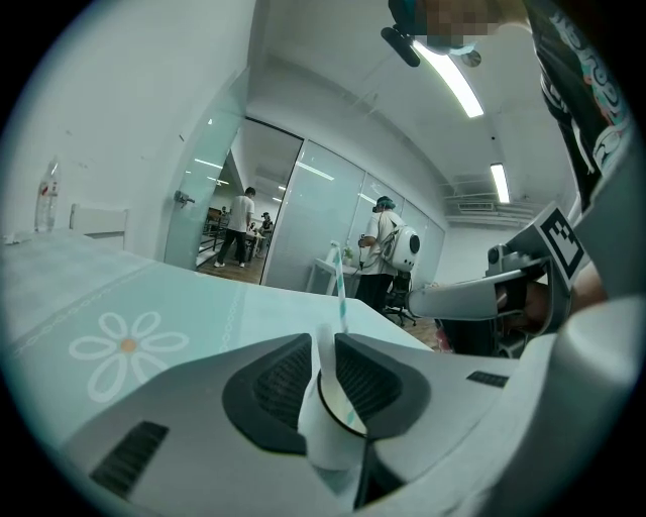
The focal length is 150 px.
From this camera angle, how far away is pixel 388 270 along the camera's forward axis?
1.400 meters

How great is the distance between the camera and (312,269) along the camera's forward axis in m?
2.149

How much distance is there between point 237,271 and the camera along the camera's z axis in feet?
8.908

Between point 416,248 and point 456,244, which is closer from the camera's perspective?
point 416,248

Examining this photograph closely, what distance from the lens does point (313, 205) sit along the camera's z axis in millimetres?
1990

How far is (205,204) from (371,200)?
91.51 inches

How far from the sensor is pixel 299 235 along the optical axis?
1989 mm

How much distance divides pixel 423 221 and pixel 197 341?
154.59 inches

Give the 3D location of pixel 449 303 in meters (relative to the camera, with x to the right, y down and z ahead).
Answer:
(0.107, 0.039, 0.104)

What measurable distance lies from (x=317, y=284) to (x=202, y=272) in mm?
1865

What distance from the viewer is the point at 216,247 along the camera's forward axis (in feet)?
11.447

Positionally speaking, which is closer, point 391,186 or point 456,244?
point 391,186

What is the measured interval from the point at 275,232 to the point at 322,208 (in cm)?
72.8

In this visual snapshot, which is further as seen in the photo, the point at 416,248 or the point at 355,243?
the point at 355,243

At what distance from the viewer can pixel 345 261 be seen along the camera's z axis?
7.188ft

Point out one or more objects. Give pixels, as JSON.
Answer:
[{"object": "striped teal-and-white straw", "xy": [340, 296]}, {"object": "white paper cup", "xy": [323, 435]}]

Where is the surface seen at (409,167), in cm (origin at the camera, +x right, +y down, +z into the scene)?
(177.0, -184.4, 258.7)

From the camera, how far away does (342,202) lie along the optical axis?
7.070ft
